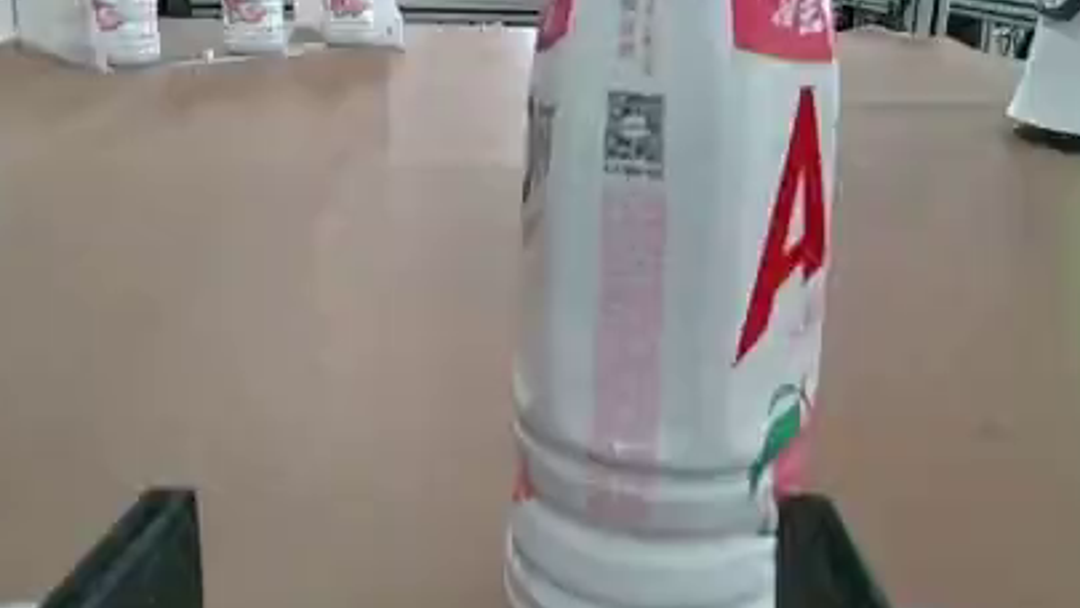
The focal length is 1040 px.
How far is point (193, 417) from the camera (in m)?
0.334
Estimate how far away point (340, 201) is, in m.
0.578
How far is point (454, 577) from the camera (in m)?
0.259
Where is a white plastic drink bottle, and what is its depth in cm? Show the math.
Position in the image: (684, 105)
Edges: (526, 179), (830, 196)
Size in pixels = sqrt((830 - 526)^2 + (196 - 179)^2) = 304 px
Real size ≈ 5.9 cm
Distance from the camera = focal length * real size / size in pixels = 1040 * 5.9 / 304 = 20.2 cm
